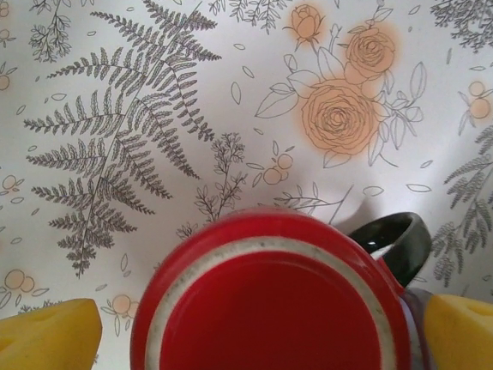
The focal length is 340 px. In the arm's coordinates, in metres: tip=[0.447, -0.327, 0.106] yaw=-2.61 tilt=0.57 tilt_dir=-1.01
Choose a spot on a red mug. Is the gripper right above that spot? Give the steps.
Red mug: pixel (273, 318)
Going straight down, the gripper lands at: (261, 312)
Gap right in the picture ≈ 0.004 m
Gap up in the picture ≈ -0.001 m
Picture right, in the arm's axes = (cos(yaw), sin(yaw)) = (cos(-2.61), sin(-2.61)) = (-0.862, -0.507)
Picture up, in the arm's axes = (-sin(yaw), cos(yaw)) = (0.507, -0.862)
Move = gap right * picture right + gap up * picture up = 0.004 * (-0.862, -0.507) + (-0.001) * (0.507, -0.862) = (-0.004, -0.001) m
Target = tip + move = (0.447, -0.327) + (-0.004, -0.001) = (0.443, -0.328) m
Distance to move = sqrt((-0.004)^2 + (-0.001)^2) = 0.004 m
Lined up (within 0.02 m)? 0.004 < 0.02, so yes
